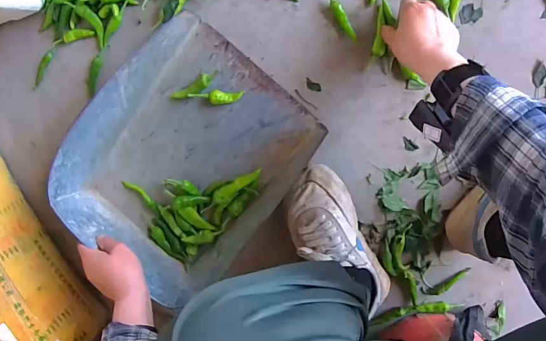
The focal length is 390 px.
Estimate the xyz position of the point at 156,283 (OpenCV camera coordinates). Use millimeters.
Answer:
(-168, 153, 517)

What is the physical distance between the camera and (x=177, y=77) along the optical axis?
531mm

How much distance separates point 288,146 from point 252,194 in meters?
0.09

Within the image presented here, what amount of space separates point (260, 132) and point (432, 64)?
0.26m

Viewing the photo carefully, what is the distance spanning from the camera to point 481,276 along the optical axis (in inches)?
22.78

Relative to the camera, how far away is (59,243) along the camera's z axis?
24.43 inches

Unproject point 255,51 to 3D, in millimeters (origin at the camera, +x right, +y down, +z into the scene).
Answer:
(-28, -164, 525)

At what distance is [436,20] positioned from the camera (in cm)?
39.7

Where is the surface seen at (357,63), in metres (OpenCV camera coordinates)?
(0.112, -0.148, 0.514)

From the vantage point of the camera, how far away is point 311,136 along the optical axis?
54.5 centimetres

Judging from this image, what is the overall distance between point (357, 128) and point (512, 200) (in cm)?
29.5

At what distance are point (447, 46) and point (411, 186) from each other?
0.767ft

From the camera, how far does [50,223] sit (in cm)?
61.3

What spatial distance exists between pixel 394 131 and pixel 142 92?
0.36 meters

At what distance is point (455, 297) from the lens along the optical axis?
1.920ft

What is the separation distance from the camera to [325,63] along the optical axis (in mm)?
519

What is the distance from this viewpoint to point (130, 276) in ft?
1.44
